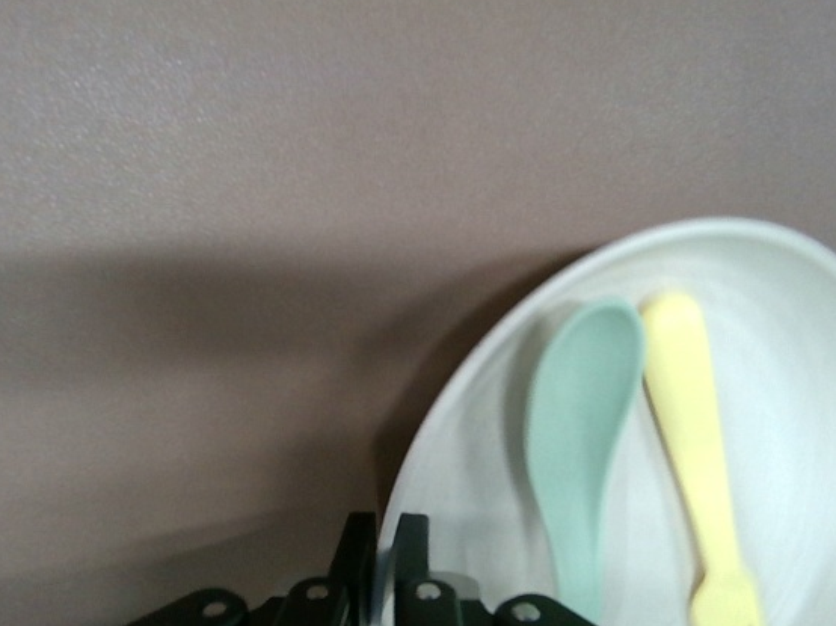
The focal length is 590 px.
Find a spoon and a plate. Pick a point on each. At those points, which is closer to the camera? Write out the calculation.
Spoon: at (586, 386), depth ~ 17.0 cm
Plate: at (803, 343), depth ~ 19.9 cm
Comparison: 17.0 < 19.9
Answer: spoon
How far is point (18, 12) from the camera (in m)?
0.120
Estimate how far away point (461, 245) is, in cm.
16.2
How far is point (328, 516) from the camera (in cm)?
16.4
